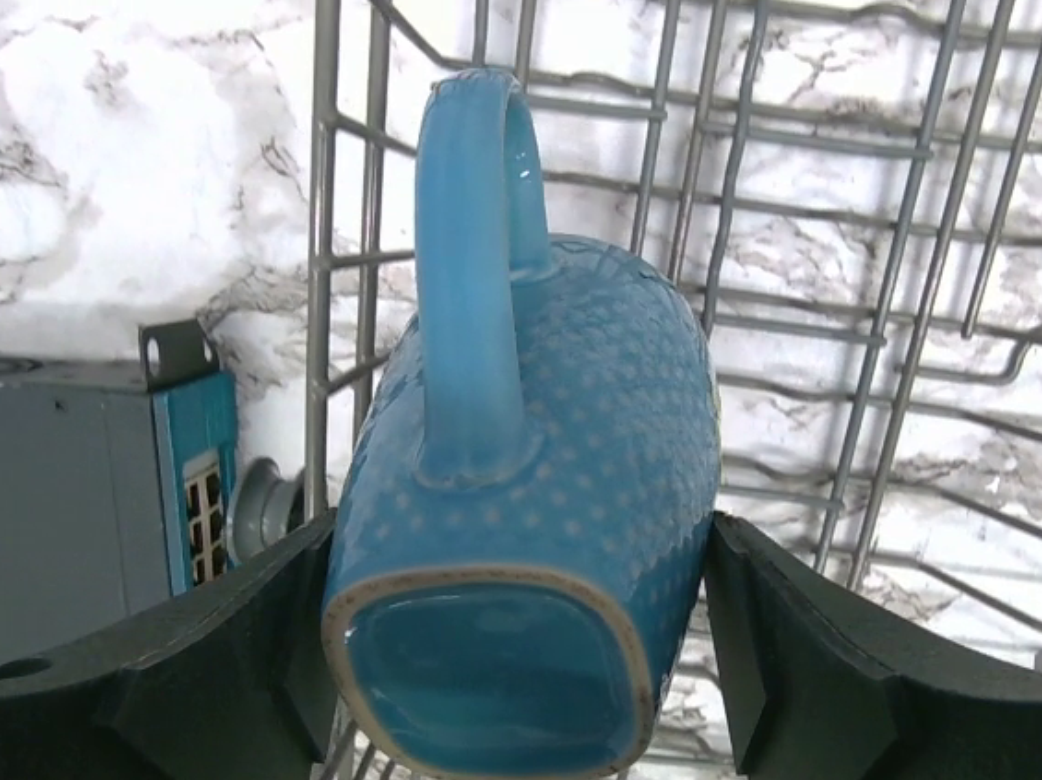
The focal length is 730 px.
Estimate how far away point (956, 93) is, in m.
0.225
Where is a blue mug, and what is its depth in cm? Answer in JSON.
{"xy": [532, 484], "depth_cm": 10.5}
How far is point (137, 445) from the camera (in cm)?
22.5
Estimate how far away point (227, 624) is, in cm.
8.8
